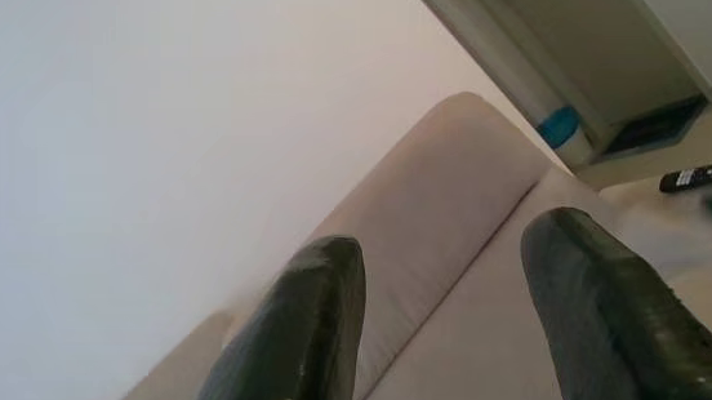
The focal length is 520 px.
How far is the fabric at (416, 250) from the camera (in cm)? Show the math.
True size ≈ 20.9 cm
Edges: (348, 196), (455, 281)
Size in the image = √((455 − 348)² + (281 − 196)²) = 137 px
Depth = focal length × true size ÷ size in the image = 520 × 20.9 ÷ 137 = 79.3 cm
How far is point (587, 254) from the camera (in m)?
0.08
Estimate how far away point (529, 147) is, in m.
0.86
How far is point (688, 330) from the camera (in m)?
0.06
